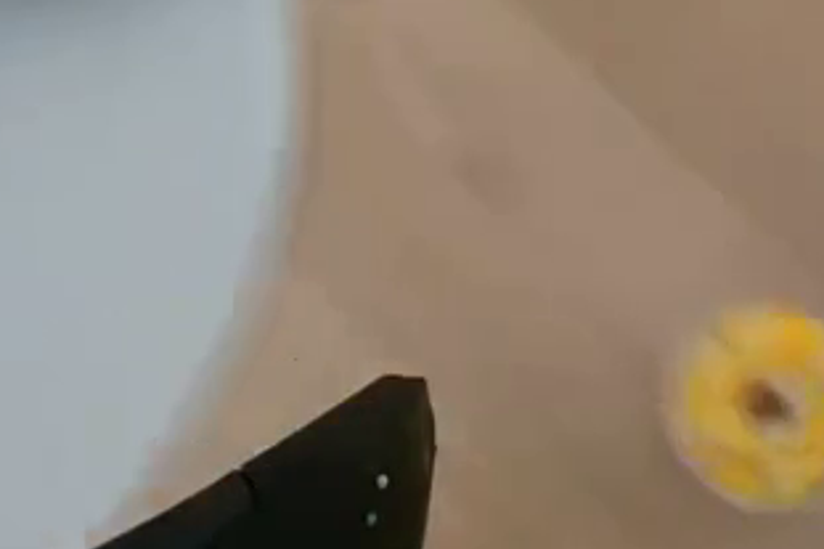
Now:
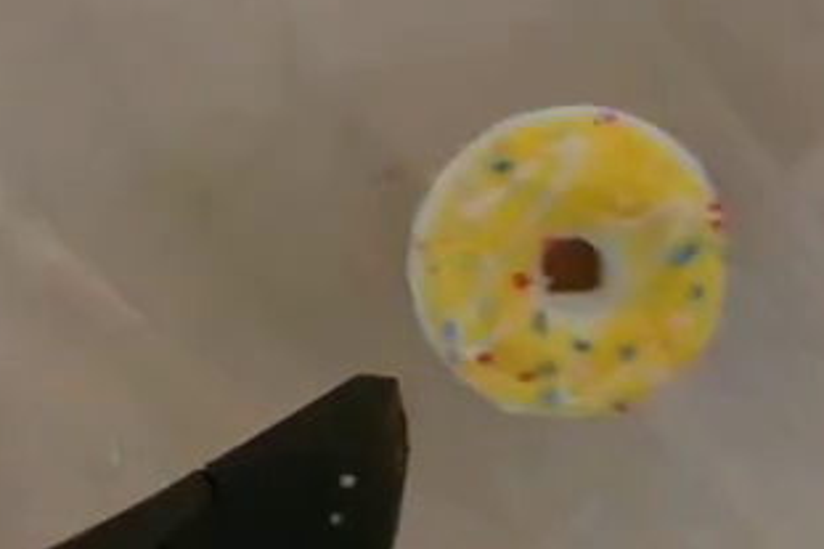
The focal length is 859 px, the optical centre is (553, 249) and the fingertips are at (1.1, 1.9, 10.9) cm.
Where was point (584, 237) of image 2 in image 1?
[770, 379]
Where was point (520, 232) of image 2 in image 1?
[730, 380]
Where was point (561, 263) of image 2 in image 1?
[759, 399]
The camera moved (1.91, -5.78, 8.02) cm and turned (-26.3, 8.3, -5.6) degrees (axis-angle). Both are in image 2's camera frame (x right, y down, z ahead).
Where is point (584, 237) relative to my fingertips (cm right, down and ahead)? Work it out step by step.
In image 1: (770, 379)
Lens distortion: small
With the camera's turn undone = (770, 379) rotated by (26.3, -8.3, 5.6) degrees = (650, -8)
Disparity in y = -8 - 237 = -245 px
Pixels from centre = -8 - 249 = -257 px
Depth = (focal length * move down - pixels from centre * move ahead) / disparity = (859 * (-5.78) - (-257) * 8.02) / (-245) = (-4965.02 - (-2061.14)) / (-245) = -2903.88 / (-245) = 11.9 cm
Right of the camera = (x - centre x) * depth / focal length = (584 - 553) * 11.9 / 859 = 0.4 cm
Down from the camera = (y - centre y) * depth / focal length = (237 - 249) * 11.9 / 859 = -0.2 cm
Offset = (right, down, depth) - fingertips = (0.4, -0.2, 11.9) - (1.1, 1.9, 10.9) = (-0.7, -2.1, 1.0) cm
Between the fingers? no
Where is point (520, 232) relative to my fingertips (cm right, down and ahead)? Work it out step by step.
In image 1: (730, 380)
Lens distortion: small
With the camera's turn undone = (730, 380) rotated by (26.3, -8.3, 5.6) degrees = (611, -12)
Disparity in y = -12 - 232 = -244 px
Pixels from centre = -12 - 249 = -261 px
Depth = (focal length * move down - pixels from centre * move ahead) / disparity = (859 * (-5.78) - (-261) * 8.02) / (-244) = (-4965.02 - (-2093.22)) / (-244) = -2871.8 / (-244) = 11.8 cm
Right of the camera = (x - centre x) * depth / focal length = (520 - 553) * 11.8 / 859 = -0.5 cm
Down from the camera = (y - centre y) * depth / focal length = (232 - 249) * 11.8 / 859 = -0.2 cm
Offset = (right, down, depth) - fingertips = (-0.5, -0.2, 11.8) - (1.1, 1.9, 10.9) = (-1.6, -2.1, 0.9) cm
Between the fingers? no
